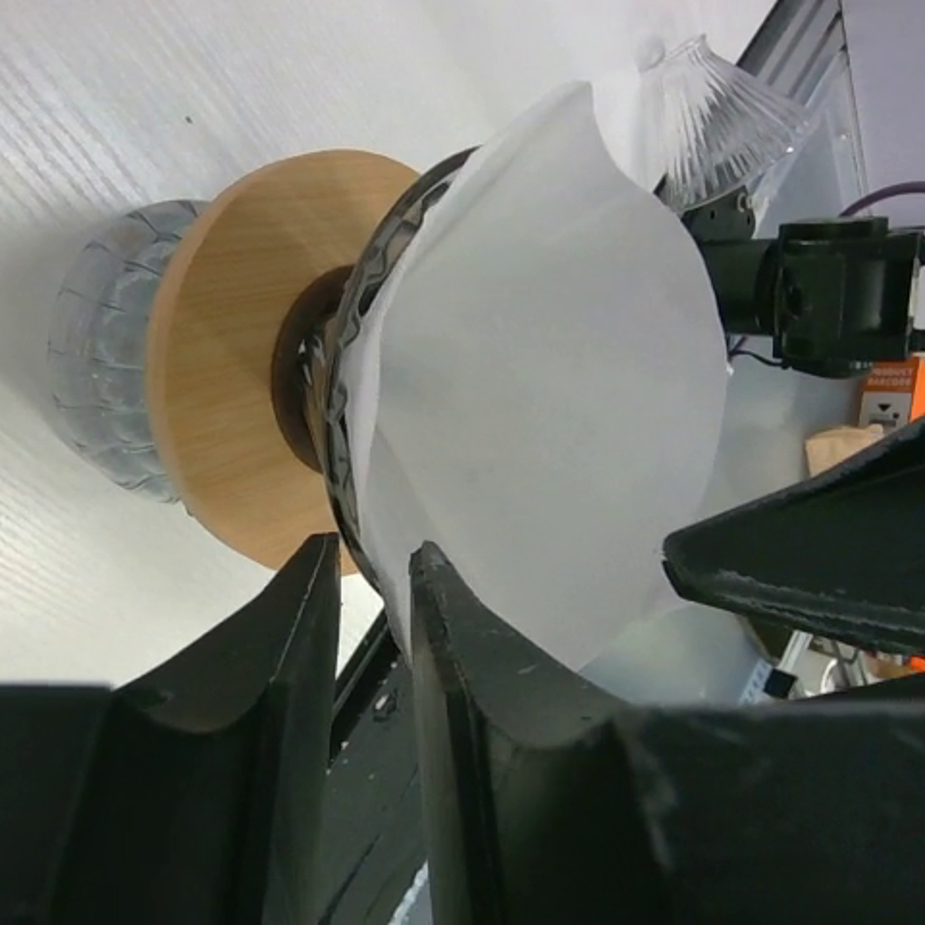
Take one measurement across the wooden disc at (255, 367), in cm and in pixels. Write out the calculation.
Physical size ≈ 9.9 cm
Edges: (216, 537), (304, 156)
Size in the image = √((304 − 216)² + (537 − 156)²) = 391 px
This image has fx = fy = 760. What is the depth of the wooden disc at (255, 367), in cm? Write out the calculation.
Distance from the camera = focal length × physical size ÷ size in the image = 760 × 9.9 ÷ 391 = 19.2 cm
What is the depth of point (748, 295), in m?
0.460
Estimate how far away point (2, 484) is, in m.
0.257
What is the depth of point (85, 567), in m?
0.282
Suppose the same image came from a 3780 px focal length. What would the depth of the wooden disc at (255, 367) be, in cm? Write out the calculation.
Distance from the camera = focal length × physical size ÷ size in the image = 3780 × 9.9 ÷ 391 = 95.7 cm
